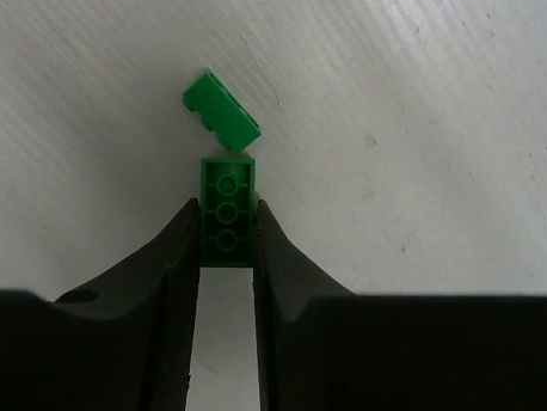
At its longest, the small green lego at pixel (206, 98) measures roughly 2.3 cm.
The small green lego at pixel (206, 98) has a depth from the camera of 13.2 cm.
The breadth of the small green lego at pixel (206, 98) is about 1.2 cm.
